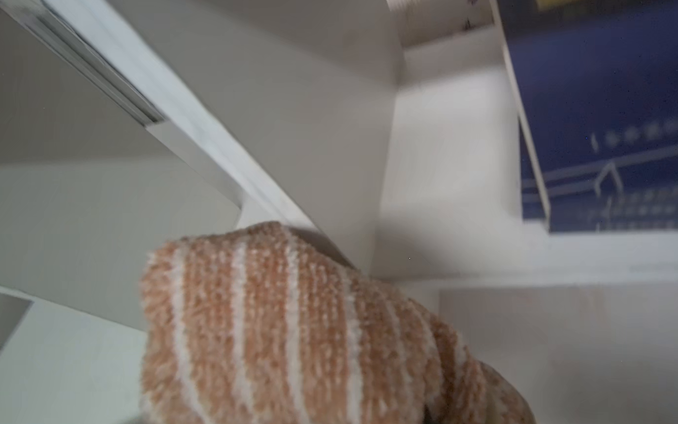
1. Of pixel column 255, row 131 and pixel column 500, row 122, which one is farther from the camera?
pixel column 500, row 122
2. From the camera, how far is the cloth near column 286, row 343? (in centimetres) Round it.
8
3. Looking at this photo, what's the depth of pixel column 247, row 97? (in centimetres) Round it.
9
